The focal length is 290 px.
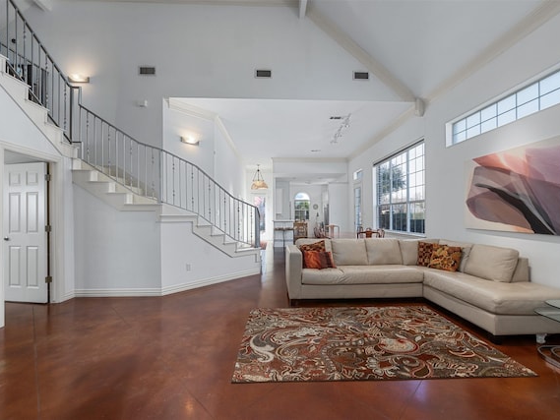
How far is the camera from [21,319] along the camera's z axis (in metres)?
3.54

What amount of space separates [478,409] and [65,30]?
303 inches

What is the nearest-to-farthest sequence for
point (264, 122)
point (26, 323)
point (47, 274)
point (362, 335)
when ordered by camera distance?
point (362, 335), point (26, 323), point (47, 274), point (264, 122)

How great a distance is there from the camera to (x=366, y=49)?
16.6 feet

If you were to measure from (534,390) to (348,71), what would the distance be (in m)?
5.05

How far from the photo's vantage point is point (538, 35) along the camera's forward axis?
2.95m

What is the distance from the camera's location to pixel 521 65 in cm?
319

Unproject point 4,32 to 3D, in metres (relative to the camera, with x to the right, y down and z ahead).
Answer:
(-5.41, -3.49, 5.83)

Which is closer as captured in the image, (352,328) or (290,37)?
(352,328)

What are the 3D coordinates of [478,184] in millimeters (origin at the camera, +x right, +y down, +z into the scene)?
(2697, -348, 3791)

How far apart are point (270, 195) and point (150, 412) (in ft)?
37.1

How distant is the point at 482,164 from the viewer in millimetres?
3713

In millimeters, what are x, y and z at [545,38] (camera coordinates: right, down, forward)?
(2758, -1776, 2878)

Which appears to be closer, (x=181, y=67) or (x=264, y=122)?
(x=181, y=67)

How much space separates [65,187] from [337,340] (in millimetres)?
4293

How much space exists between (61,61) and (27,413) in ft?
19.0

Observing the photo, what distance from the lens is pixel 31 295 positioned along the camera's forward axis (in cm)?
418

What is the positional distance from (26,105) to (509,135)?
584 centimetres

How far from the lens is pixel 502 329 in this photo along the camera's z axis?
8.63ft

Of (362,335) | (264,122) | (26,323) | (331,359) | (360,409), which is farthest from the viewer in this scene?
(264,122)

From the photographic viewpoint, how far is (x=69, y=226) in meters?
4.35

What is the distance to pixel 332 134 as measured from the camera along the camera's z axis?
7220 millimetres

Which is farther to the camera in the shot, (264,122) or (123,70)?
(264,122)
